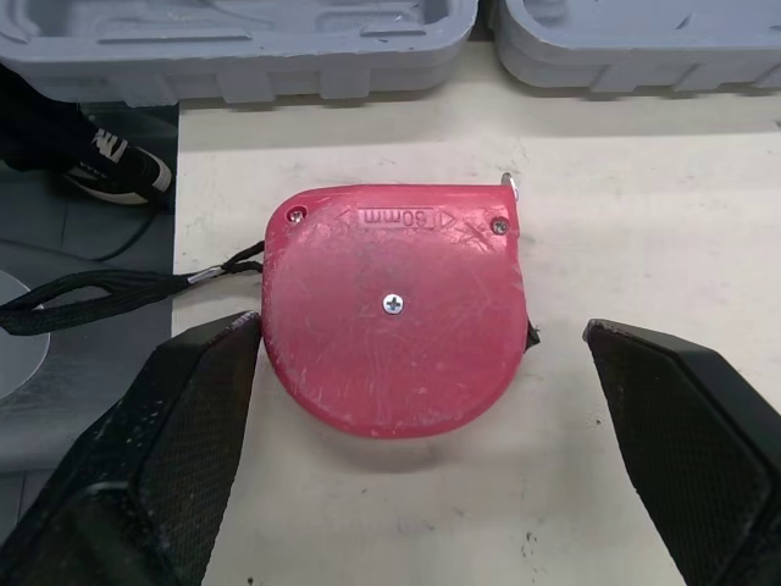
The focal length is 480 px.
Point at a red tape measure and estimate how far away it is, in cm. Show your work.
Position in the image: (397, 316)
Edge pixels: (263, 319), (525, 302)
Size in pixels = √((525 − 263)² + (319 − 302)²) = 263 px
Real size ≈ 5.2 cm
Depth = focal length × real size ÷ size in pixels = 480 × 5.2 ÷ 263 = 9.5 cm
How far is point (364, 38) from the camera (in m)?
0.111
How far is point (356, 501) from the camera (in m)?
0.101
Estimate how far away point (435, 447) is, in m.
0.106
